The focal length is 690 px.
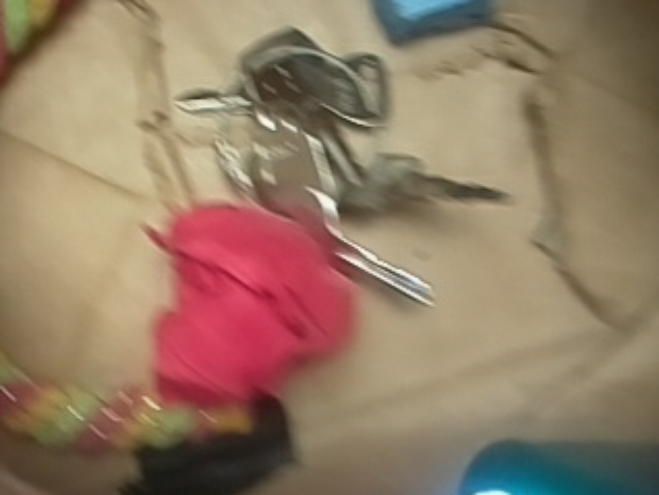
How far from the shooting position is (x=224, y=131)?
0.20m

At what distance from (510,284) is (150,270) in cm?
10.6

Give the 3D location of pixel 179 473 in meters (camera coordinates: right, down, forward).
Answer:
(-0.041, 0.065, 0.190)

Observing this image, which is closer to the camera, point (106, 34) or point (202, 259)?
point (202, 259)

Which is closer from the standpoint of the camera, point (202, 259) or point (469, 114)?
point (202, 259)

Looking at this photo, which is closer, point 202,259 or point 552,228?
point 202,259

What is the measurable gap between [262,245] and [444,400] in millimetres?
80

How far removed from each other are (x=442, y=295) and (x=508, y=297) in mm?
19

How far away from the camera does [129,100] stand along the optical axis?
7.96 inches

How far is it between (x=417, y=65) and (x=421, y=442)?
0.11 metres

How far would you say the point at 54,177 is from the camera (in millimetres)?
199

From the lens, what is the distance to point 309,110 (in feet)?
0.68

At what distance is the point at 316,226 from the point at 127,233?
0.06 meters

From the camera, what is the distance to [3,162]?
19.7cm

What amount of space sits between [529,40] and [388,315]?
0.299 ft

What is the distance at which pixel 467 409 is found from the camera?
0.21m

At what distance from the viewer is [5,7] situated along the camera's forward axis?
0.18 metres

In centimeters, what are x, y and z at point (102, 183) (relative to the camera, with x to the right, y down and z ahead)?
(-6.7, -2.0, 20.1)

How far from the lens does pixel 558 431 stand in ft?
0.69

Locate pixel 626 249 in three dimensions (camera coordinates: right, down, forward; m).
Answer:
(0.086, 0.001, 0.219)

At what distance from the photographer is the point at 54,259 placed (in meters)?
0.20
